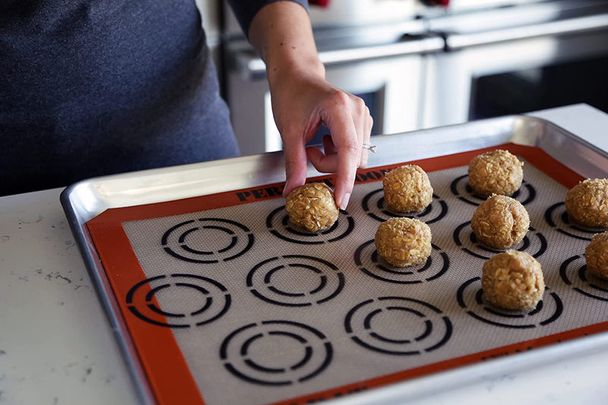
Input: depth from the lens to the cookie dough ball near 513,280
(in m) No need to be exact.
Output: 0.68
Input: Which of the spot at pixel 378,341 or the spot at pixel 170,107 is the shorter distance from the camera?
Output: spot at pixel 378,341
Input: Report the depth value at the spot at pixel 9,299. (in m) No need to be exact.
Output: 0.70
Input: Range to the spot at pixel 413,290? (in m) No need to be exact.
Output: 0.71
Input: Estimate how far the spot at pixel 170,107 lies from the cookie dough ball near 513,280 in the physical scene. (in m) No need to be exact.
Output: 0.39
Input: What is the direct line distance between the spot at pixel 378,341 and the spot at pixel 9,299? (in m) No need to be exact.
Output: 0.24
